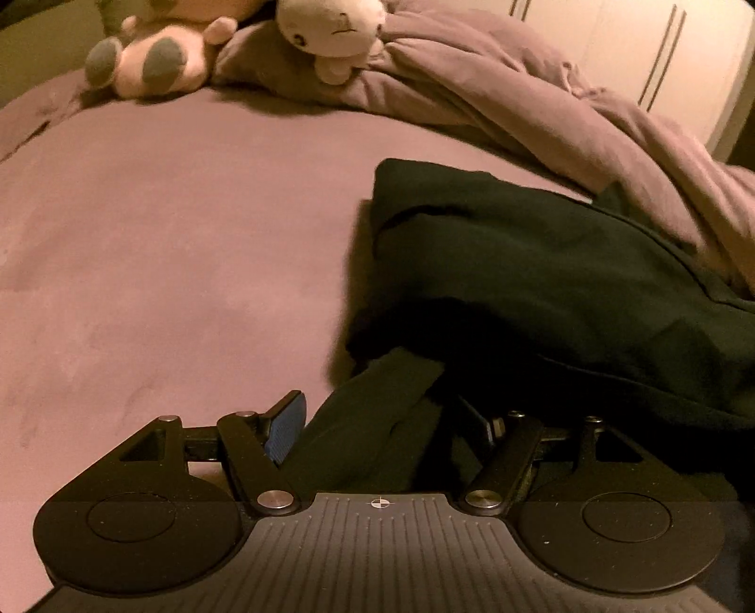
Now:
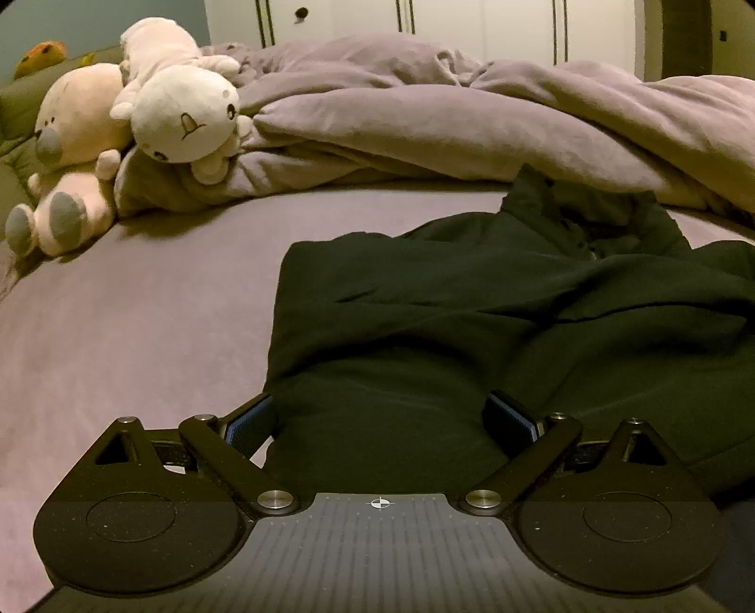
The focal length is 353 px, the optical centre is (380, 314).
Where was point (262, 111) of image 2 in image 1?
[399, 42]
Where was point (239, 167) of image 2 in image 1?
[360, 80]
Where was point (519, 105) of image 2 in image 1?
[618, 134]
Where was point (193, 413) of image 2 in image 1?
[325, 262]
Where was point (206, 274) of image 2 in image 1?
[326, 156]
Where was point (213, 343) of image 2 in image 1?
[343, 213]
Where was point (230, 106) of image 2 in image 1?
[379, 26]
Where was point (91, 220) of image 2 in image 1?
[186, 74]
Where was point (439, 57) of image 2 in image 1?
[563, 65]
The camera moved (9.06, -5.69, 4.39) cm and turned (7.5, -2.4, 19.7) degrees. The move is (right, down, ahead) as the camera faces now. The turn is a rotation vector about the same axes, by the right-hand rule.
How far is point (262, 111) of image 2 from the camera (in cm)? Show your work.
In image 1: (399, 42)
Lens distortion: too large to triangulate
Depth ≈ 45.2 cm
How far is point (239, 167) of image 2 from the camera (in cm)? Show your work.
In image 1: (360, 80)
Lens distortion: too large to triangulate
Depth ≈ 46.7 cm
